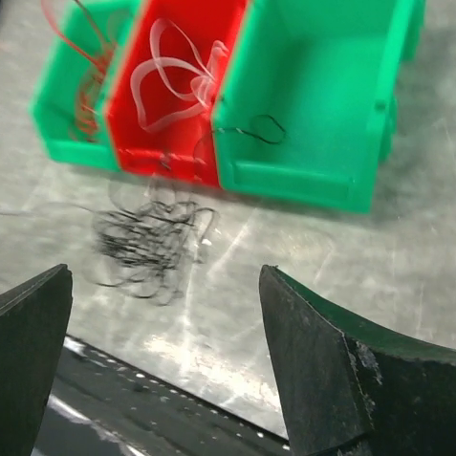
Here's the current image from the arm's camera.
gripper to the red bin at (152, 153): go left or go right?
Left.
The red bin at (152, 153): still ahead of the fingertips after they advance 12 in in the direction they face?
No.
